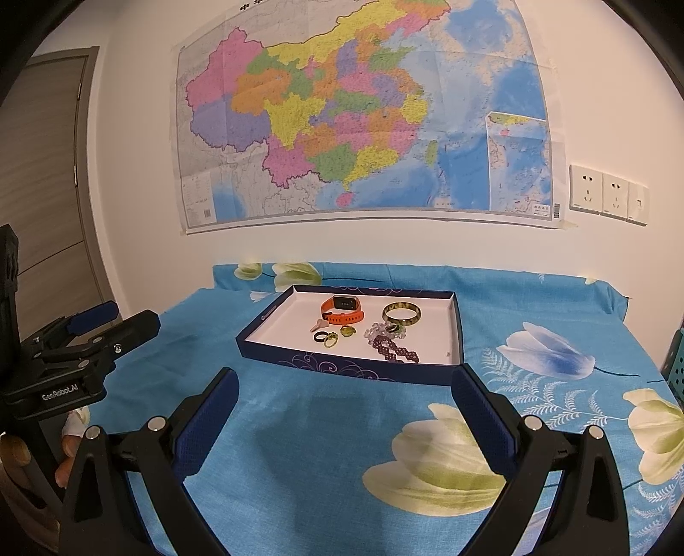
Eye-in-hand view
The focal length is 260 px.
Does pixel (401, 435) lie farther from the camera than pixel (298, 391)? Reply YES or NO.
NO.
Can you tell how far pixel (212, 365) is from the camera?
Close to 33.6 centimeters.
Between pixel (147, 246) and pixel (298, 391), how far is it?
Approximately 88.9 centimeters.
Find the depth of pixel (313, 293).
Looks like 48.9 centimeters.
